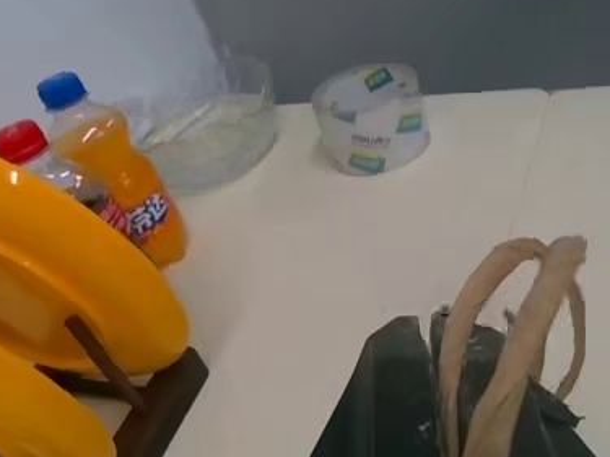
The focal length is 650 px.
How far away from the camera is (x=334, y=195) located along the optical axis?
1.739 ft

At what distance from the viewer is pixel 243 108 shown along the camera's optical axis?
60.4 cm

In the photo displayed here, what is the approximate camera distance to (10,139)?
15.56 inches

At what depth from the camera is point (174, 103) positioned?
0.664 meters

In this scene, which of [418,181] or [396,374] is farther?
[418,181]

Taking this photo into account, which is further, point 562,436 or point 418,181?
point 418,181

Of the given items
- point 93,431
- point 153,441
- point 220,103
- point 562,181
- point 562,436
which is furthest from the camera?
point 220,103

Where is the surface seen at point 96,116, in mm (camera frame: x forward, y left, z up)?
(462, 141, 76)

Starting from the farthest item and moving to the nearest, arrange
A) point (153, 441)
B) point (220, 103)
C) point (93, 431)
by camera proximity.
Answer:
point (220, 103) → point (153, 441) → point (93, 431)

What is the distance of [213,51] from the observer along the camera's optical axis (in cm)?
78.6

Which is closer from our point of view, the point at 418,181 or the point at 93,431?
the point at 93,431

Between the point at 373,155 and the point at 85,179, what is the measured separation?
217 millimetres

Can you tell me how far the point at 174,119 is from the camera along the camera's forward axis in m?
0.622

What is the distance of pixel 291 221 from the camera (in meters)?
0.519

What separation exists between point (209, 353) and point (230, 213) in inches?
6.52

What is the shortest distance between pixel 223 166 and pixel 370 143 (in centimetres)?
14.9

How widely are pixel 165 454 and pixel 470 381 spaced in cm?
33.5

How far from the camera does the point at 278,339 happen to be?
0.414 metres

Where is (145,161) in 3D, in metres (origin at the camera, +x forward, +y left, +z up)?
(0.493, 0.116, 0.048)

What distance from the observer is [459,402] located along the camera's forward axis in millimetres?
66

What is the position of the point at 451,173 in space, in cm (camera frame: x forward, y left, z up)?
(50.2, -11.6, 4.3)

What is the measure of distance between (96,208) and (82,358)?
0.100 meters

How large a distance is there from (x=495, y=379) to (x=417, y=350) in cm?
1.0
